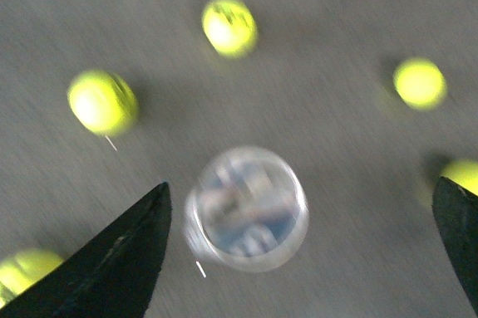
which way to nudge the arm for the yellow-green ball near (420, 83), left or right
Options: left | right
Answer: right
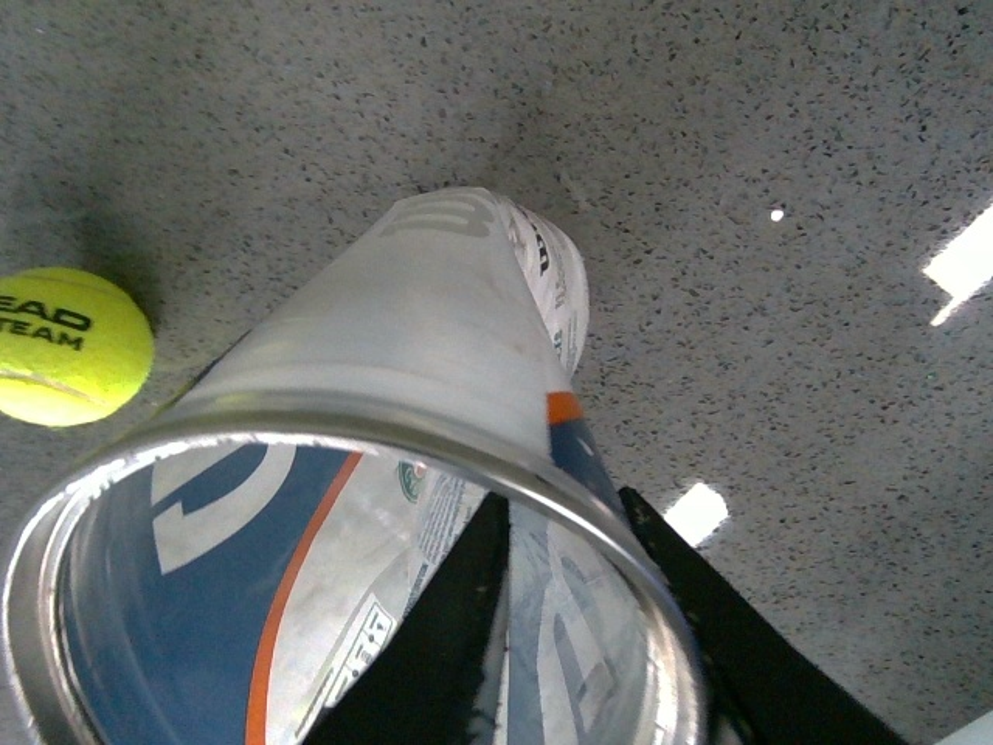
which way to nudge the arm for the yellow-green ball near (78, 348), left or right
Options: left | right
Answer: left
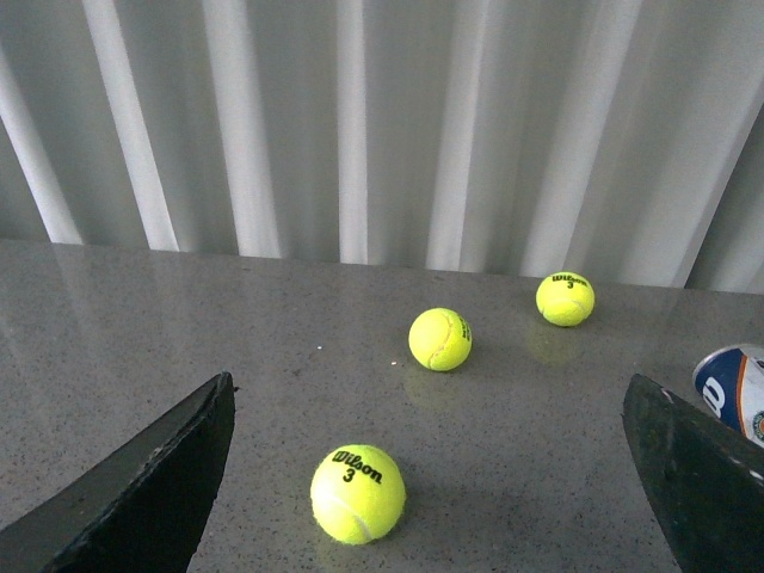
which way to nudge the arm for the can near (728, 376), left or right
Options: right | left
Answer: right
